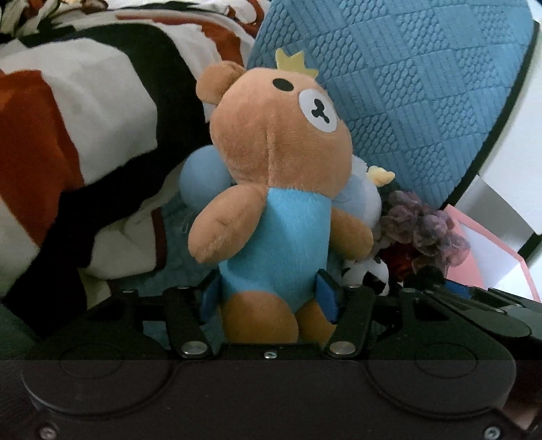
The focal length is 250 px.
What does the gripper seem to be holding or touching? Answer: The gripper's black fingers are at the lower body of a stuffed bear, and they seem to be gripping it.
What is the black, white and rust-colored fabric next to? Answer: It is next to the blue quilted fabric.
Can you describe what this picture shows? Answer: A brown teddy bear with a yellow crown and a light blue body is in front of a black gripper, with other toys, blue quilted fabric and a patterned black, white and rust-colored fabric behind it.
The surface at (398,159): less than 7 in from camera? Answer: no
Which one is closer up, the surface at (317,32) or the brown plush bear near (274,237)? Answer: Pretty sure it's the brown plush bear near (274,237).
